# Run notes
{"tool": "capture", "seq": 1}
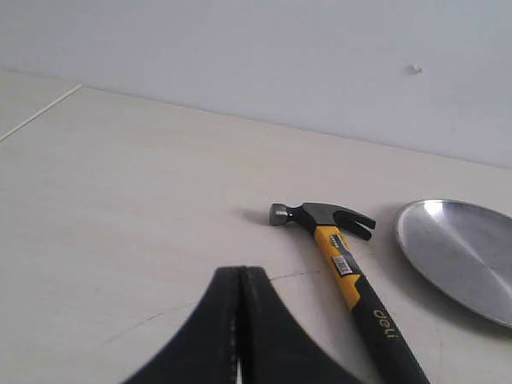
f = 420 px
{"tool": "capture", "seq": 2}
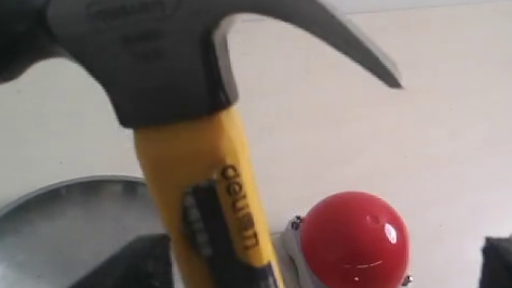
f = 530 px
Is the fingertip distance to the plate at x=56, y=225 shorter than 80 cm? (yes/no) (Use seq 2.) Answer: Yes.
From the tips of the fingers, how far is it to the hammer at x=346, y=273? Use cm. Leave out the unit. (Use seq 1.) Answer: 28.5
